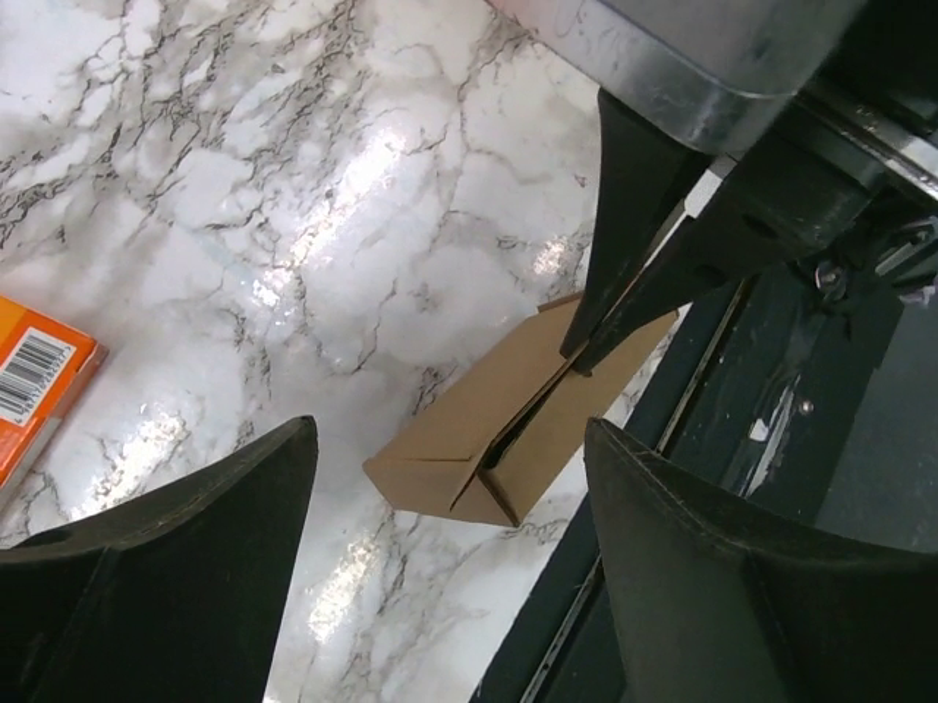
To be level with the orange packet at (30, 381), the gripper must still advance 5.3 cm.
Relative to my fingers, the box at (506, 418) is on my right.
Measured sideways from the fingers, the position of the orange packet at (30, 381) is 16.6 cm to the left.
The box at (506, 418) is at a depth of 19.9 cm.
